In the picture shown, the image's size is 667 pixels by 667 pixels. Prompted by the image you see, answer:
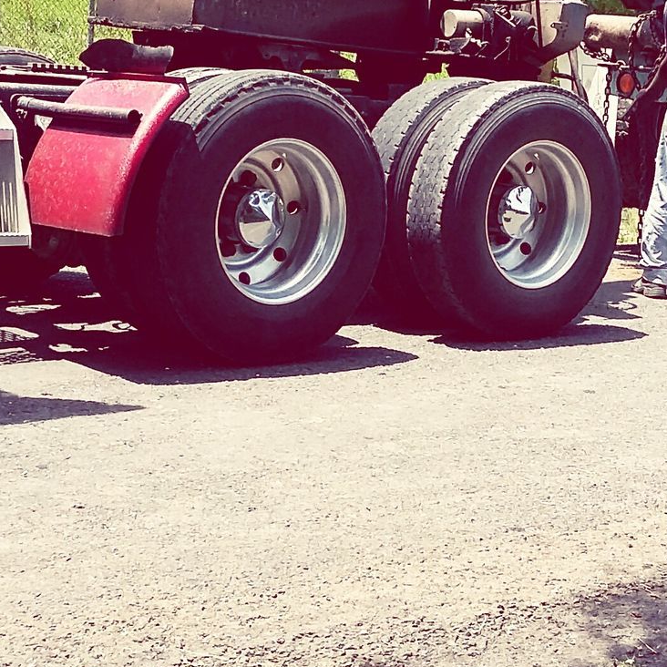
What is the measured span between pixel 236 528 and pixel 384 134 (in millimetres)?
3514

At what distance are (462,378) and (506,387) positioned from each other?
225 mm

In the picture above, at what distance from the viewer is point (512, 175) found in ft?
24.0

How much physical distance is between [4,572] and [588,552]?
1469 mm

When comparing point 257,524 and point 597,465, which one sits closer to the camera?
point 257,524

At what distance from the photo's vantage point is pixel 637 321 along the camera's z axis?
25.8 feet

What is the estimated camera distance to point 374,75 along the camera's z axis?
841 centimetres

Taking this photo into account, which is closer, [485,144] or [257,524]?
[257,524]

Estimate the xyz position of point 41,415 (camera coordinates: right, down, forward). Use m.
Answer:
(-0.97, 0.27, 5.22)

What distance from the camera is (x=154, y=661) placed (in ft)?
10.4

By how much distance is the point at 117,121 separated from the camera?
592 centimetres

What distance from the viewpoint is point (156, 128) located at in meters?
5.86

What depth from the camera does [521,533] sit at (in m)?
4.12

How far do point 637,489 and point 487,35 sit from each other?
4.04 meters

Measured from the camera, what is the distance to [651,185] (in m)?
9.94

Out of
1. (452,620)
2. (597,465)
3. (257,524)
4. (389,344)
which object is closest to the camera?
(452,620)

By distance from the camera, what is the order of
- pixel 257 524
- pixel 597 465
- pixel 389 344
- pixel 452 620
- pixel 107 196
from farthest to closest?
pixel 389 344, pixel 107 196, pixel 597 465, pixel 257 524, pixel 452 620

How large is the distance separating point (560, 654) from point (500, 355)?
3490mm

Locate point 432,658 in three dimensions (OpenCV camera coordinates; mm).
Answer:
(208, 685, 3283)

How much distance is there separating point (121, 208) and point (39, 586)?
2424mm

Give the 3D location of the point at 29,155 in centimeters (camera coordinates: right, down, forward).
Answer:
(-121, -71, 624)

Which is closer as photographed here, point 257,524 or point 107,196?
point 257,524

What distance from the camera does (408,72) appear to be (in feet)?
27.6
